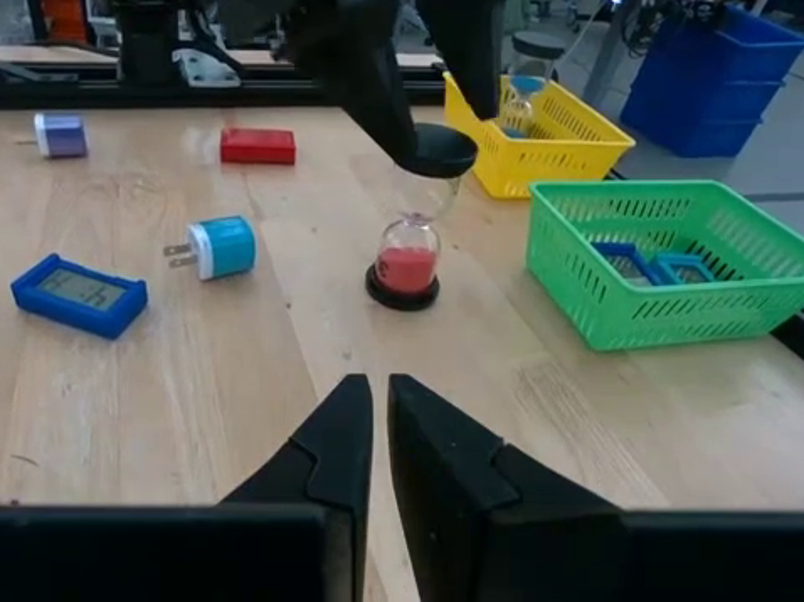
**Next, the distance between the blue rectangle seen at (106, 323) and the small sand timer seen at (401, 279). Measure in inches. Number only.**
6.5

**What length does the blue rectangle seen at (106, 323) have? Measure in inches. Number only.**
2.6

